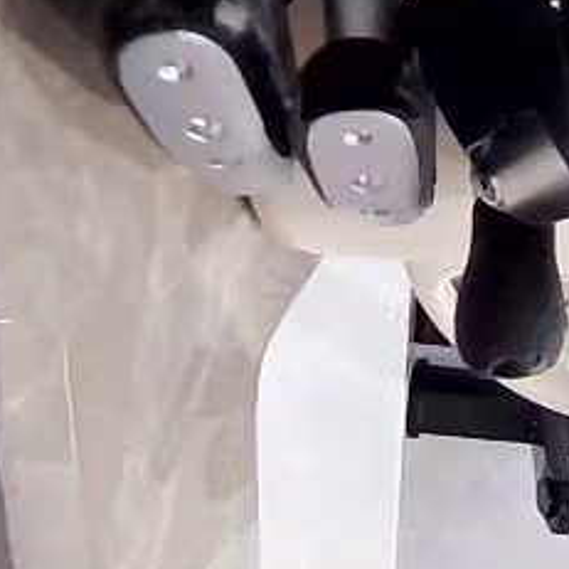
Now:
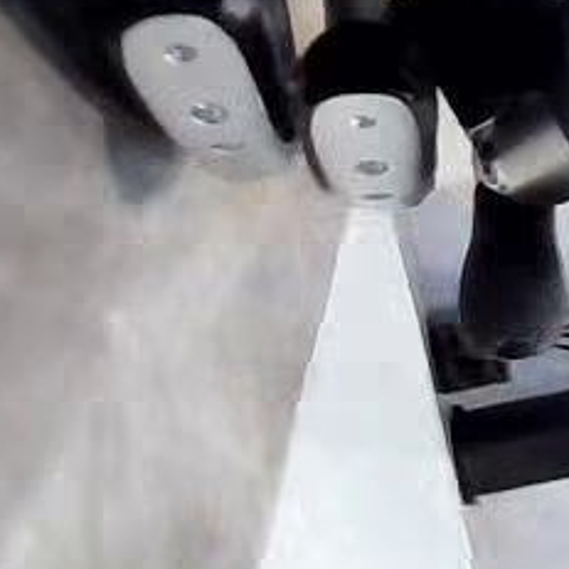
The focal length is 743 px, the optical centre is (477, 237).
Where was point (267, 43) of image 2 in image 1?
on the gripper
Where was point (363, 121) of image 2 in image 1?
moved
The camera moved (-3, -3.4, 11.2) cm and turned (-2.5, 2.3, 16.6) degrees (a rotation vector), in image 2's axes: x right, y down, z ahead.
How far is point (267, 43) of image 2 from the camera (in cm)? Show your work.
Same point in image 1: it moves with the camera, so can't triangulate
Depth by eye ~ 8.7 cm
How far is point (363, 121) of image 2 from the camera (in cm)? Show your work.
Same point in image 1: it moved, so can't triangulate
Depth by eye ~ 9.0 cm
